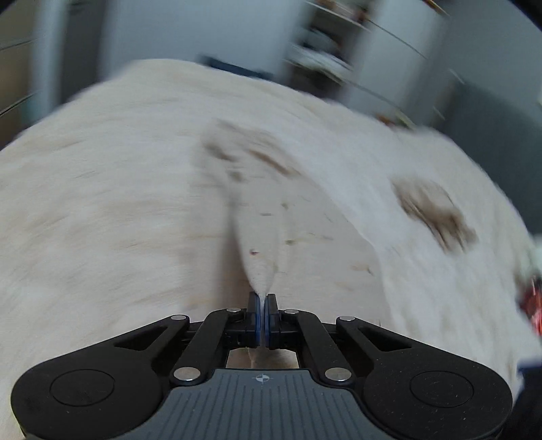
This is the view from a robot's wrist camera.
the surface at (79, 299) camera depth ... 6.9 in
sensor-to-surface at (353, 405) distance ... 1.9 in
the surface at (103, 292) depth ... 7.5 in
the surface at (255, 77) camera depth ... 68.1 in
